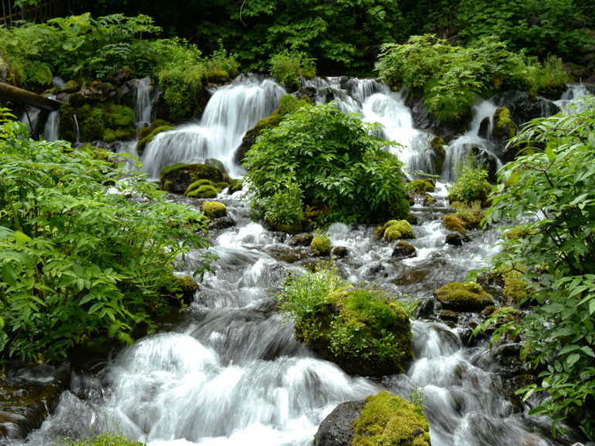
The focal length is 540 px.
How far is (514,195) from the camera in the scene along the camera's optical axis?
4.12 meters

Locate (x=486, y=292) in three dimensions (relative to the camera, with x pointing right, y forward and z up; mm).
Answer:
(2334, 6664, -858)

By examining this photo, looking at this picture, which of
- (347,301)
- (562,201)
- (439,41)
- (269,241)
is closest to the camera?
(562,201)

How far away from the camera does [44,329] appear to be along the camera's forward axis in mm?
5053

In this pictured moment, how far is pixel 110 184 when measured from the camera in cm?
656

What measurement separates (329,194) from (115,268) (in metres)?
5.33

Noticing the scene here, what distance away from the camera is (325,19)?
742 inches

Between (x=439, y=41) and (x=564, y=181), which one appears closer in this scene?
(x=564, y=181)

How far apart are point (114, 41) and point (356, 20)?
29.7ft

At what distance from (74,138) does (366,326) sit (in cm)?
1140

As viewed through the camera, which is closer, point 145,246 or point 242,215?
point 145,246

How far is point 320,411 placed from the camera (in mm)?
4708

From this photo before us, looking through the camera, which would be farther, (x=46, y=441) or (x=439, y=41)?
(x=439, y=41)

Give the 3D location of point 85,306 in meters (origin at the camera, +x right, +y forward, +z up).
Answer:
(-1.99, 5.18, -0.79)

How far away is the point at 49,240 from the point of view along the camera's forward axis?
462cm

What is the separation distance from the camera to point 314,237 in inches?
351

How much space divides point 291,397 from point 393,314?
132 cm

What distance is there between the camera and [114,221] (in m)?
4.98

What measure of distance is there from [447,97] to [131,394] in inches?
453

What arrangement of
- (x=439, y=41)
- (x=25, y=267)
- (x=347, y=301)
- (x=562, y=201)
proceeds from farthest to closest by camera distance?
(x=439, y=41)
(x=347, y=301)
(x=25, y=267)
(x=562, y=201)

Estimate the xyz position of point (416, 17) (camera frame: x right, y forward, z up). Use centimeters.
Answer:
(458, 2081, 794)

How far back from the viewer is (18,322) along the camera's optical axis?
4773 millimetres

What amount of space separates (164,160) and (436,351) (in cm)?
986
